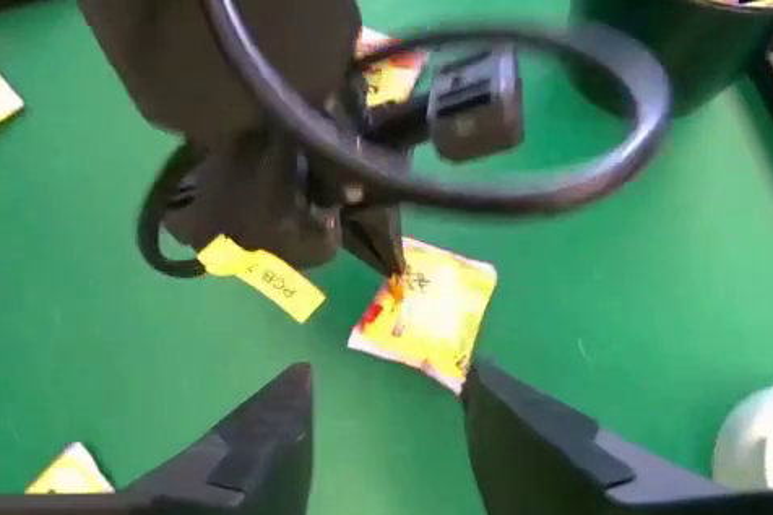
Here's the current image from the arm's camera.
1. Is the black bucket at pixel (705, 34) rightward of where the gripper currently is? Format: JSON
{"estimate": true}
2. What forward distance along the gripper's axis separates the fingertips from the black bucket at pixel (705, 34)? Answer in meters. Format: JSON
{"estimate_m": 0.192}
